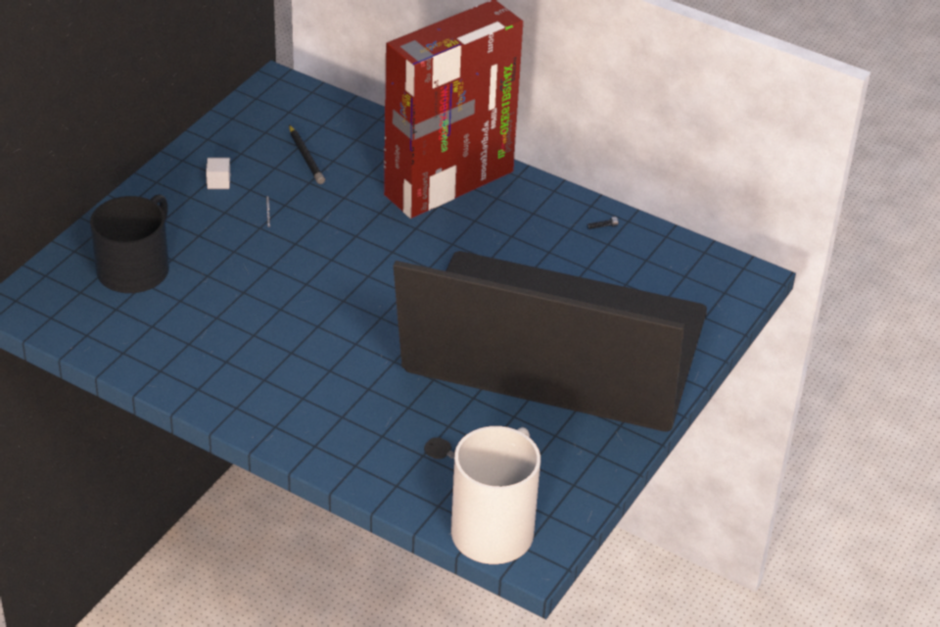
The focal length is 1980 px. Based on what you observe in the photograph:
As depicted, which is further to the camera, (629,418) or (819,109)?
(819,109)

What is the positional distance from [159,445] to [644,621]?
0.741 metres

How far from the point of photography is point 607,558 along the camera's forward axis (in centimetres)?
294.1

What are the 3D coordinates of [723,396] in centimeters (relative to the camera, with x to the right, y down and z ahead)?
(34.5, 11.3, 270.4)

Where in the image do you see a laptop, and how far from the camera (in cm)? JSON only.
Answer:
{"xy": [548, 337], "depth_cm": 210.9}

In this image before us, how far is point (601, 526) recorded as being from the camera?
208.8cm

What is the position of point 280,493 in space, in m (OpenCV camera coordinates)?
(-0.288, 0.273, 3.012)

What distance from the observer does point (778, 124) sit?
7.821 feet

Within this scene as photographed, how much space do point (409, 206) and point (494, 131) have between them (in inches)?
5.55

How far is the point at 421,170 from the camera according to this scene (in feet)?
7.889

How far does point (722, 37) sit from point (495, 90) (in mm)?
279

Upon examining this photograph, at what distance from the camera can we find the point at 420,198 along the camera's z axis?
2.434 meters

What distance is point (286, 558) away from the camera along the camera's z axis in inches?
114.88

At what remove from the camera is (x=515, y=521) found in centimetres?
200.8

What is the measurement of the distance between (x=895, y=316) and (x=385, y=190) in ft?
4.014

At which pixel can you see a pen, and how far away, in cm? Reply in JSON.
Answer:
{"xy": [306, 156], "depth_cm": 251.2}

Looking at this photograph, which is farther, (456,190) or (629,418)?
(456,190)

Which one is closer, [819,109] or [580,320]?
[580,320]

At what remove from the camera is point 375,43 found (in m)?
2.668
